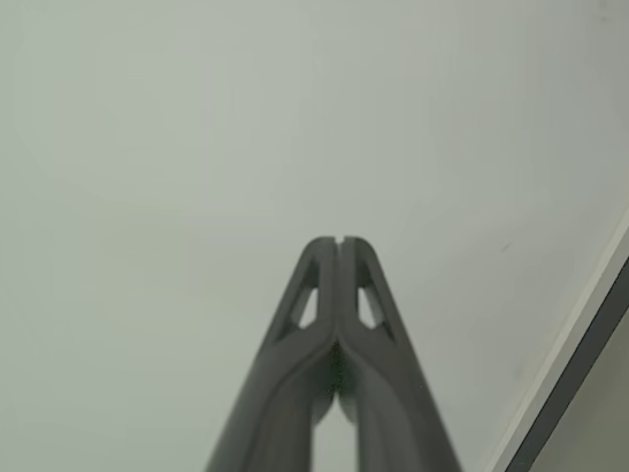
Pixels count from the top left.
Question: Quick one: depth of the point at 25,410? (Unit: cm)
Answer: 77.7 cm from the camera.

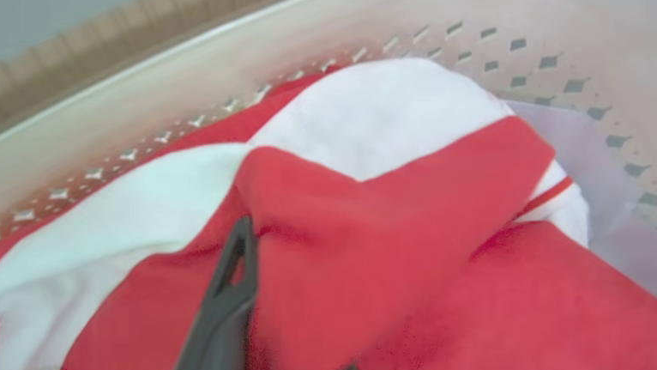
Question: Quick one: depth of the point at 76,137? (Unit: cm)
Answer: 11.5 cm from the camera.

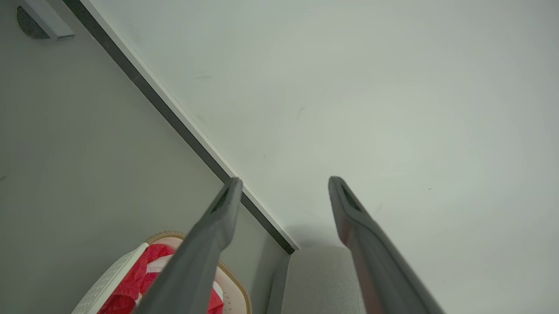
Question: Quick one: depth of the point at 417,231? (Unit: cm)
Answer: 74.9 cm from the camera.

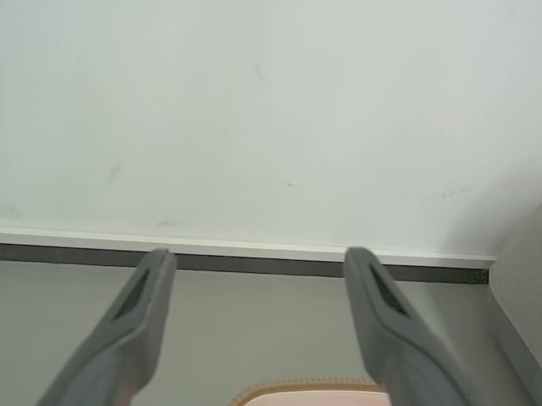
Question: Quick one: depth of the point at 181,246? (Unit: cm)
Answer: 72.2 cm from the camera.

